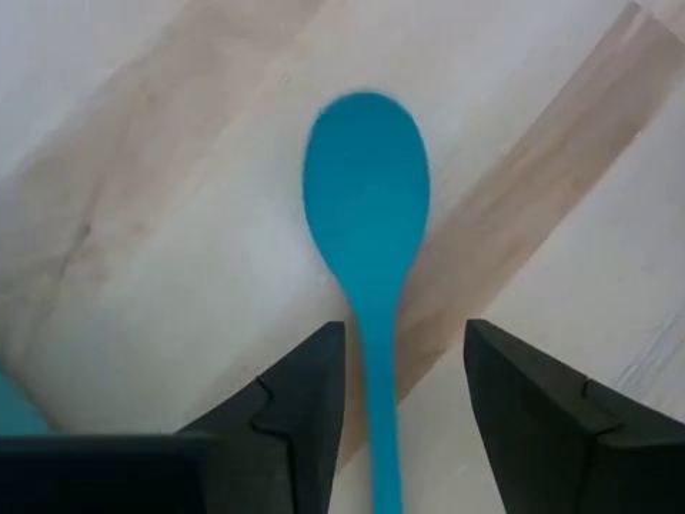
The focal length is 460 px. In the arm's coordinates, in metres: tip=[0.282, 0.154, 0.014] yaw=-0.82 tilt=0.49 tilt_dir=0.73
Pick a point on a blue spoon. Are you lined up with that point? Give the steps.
Blue spoon: pixel (367, 214)
Going straight down, the gripper lands at: (403, 339)
Offset right in the picture ~ -0.010 m
Offset up in the picture ~ 0.034 m
Picture right, in the arm's axes = (cos(yaw), sin(yaw)) = (cos(-0.82), sin(-0.82)) = (0.682, -0.731)
Picture up, in the arm's axes = (-sin(yaw), cos(yaw)) = (0.731, 0.682)
Move = offset right * picture right + offset up * picture up = -0.010 * (0.682, -0.731) + 0.034 * (0.731, 0.682) = (0.018, 0.030) m
Target = tip + move = (0.282, 0.154) + (0.018, 0.030) = (0.300, 0.184) m
Distance to move = sqrt(0.018**2 + 0.030**2) = 0.035 m
Lined up (within 0.02 m)? 0.035 >= 0.02, so no
